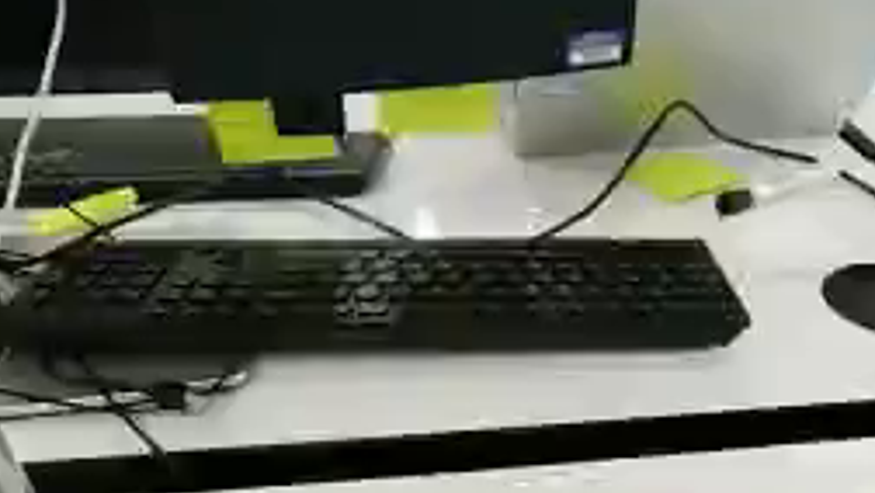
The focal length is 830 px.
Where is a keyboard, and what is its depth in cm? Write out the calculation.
Position in the image: (237, 300)
Edges: (8, 298), (737, 298)
Apparent size = 737 − 8 = 729 px
True size ≈ 43.0 cm
Depth = focal length × true size ÷ apparent size = 830 × 43.0 ÷ 729 = 49.0 cm
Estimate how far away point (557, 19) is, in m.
0.479
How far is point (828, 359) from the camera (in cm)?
48.8
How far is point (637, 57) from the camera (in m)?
0.652
